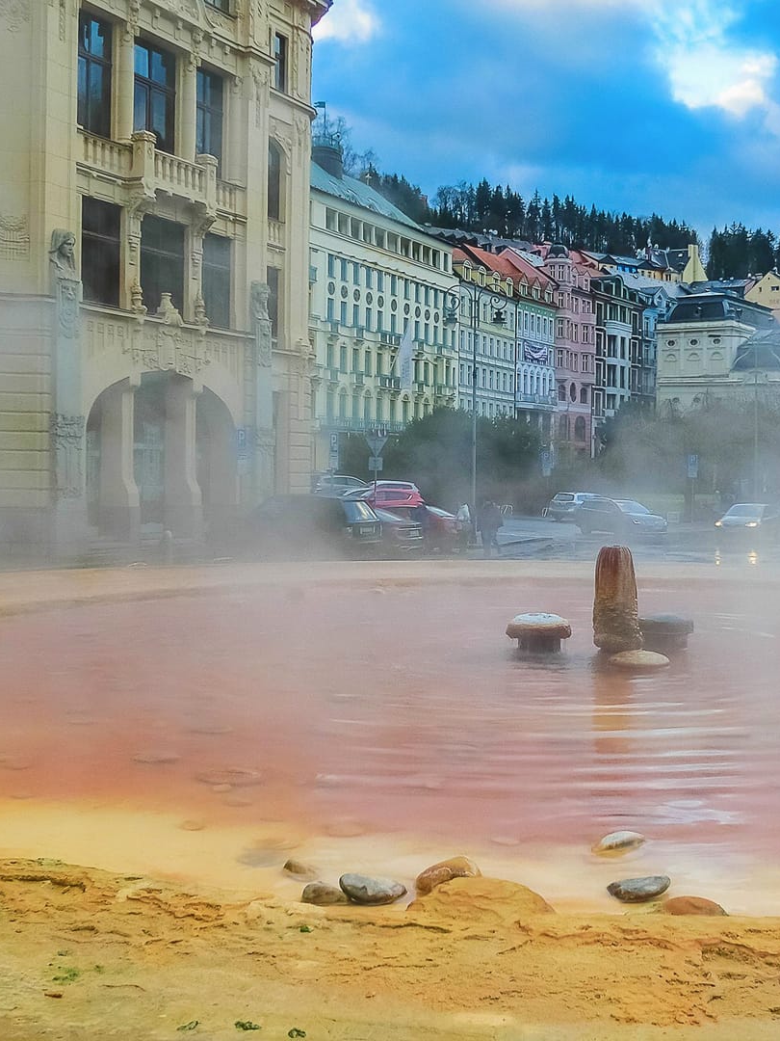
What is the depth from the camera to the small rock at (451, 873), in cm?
462.1
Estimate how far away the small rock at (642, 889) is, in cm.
458.2
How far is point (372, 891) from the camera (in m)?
4.36
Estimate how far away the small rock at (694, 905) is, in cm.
426.6
